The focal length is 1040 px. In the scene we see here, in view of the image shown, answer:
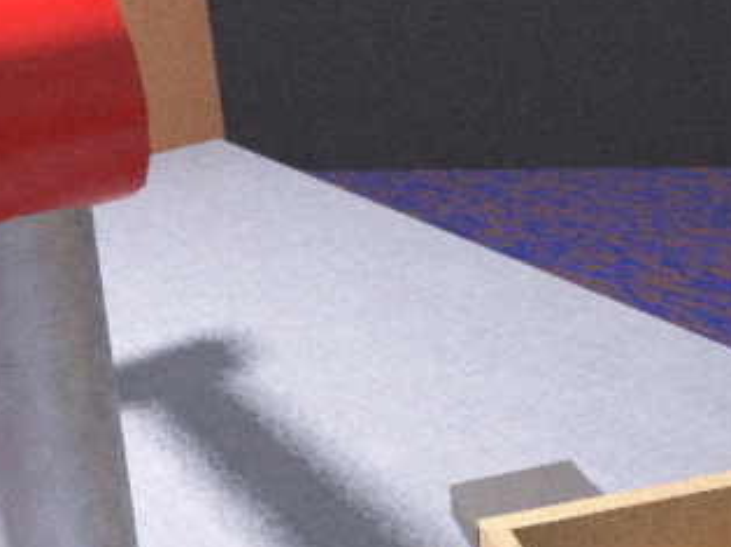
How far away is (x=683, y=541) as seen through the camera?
2.100 ft

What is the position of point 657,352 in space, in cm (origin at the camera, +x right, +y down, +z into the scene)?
(25.8, 7.1, 95.3)

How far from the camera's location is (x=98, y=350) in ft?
1.17

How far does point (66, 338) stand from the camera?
1.116 feet

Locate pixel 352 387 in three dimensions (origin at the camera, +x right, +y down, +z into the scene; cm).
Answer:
(-1.2, 10.3, 93.4)

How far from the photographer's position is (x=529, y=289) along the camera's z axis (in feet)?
3.62

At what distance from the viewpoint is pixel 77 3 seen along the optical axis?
301 millimetres

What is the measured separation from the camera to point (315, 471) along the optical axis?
0.81 meters

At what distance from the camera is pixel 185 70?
174.1 centimetres

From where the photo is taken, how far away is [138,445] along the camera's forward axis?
0.87 metres

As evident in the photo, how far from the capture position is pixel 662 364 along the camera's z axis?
3.059 feet
